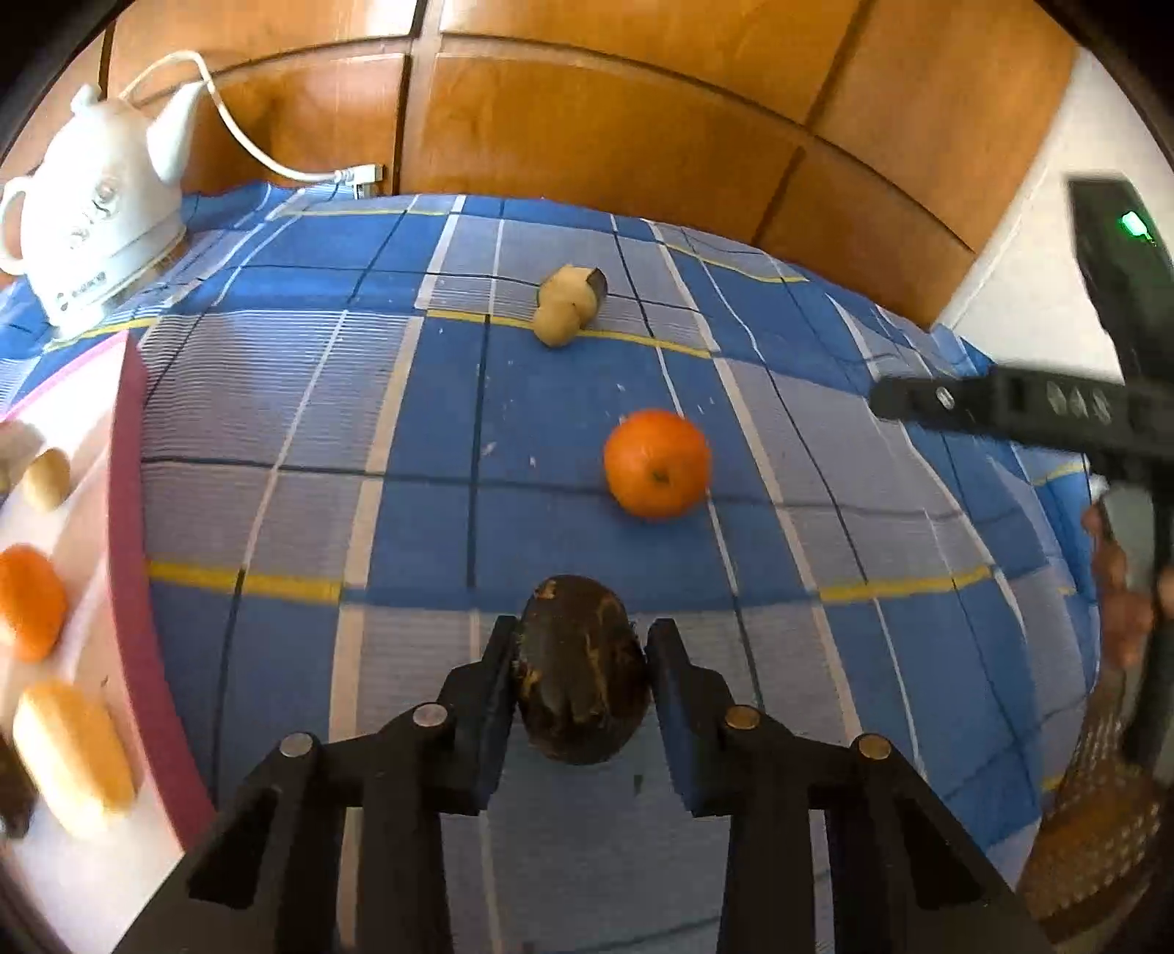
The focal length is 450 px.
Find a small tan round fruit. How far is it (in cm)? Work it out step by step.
Position in the image: (555, 323)
Edges: (532, 328), (579, 319)
Apparent span = sqrt((579 - 532)**2 + (328 - 319)**2) = 48 px
True span ~ 2.4 cm
Depth = focal length * true span / apparent span = 450 * 2.4 / 48 = 22.5 cm
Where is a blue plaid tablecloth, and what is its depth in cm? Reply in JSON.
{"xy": [412, 514], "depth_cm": 14.7}
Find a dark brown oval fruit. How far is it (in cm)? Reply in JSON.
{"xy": [579, 674], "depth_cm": 9.1}
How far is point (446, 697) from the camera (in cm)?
8.2
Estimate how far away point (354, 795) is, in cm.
5.9
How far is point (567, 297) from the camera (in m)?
0.22
